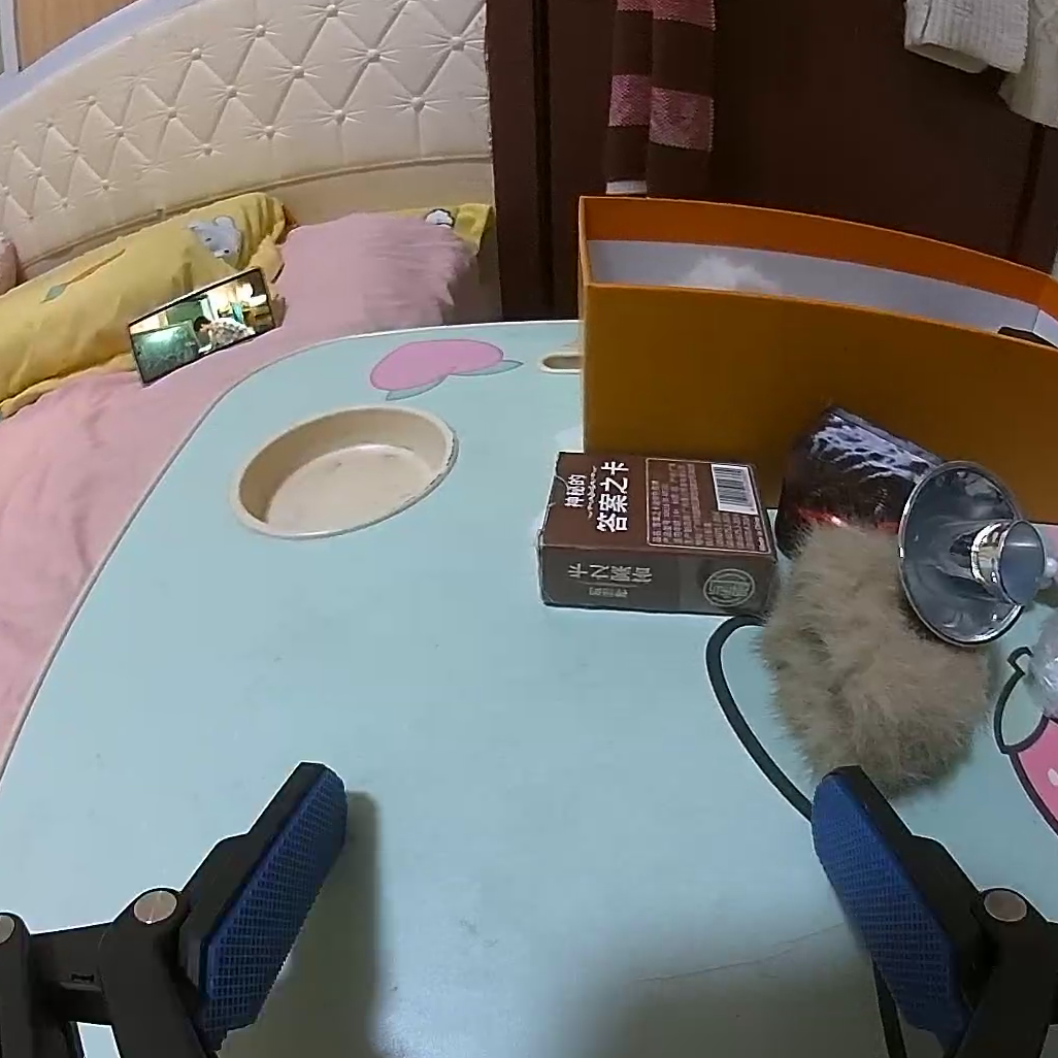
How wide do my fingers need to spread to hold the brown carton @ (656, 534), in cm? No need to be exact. approx. 6 centimeters
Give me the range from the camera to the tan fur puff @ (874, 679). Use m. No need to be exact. approx. 0.11 meters
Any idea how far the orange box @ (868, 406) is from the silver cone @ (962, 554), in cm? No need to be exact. approx. 7 centimeters
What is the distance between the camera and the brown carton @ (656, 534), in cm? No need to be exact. approx. 14 centimeters
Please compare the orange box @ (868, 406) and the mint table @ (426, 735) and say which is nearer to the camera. the mint table
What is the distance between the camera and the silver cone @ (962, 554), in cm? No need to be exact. approx. 11 centimeters
